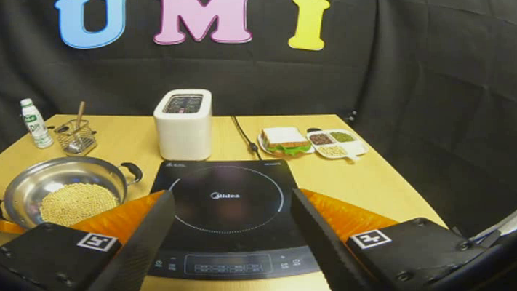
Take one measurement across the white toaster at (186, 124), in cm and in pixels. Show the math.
Actual size ≈ 12.4 cm
Edge pixels: (155, 124), (211, 124)
Apparent size = 211 - 155 = 56 px
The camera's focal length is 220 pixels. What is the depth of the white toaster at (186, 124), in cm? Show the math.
Distance from the camera = focal length * actual size / apparent size = 220 * 12.4 / 56 = 48.7 cm
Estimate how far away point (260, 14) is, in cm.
70.2
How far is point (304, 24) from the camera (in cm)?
72.7
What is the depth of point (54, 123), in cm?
68.4
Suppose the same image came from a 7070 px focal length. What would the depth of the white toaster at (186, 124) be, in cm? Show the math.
Distance from the camera = focal length * actual size / apparent size = 7070 * 12.4 / 56 = 1565.5 cm
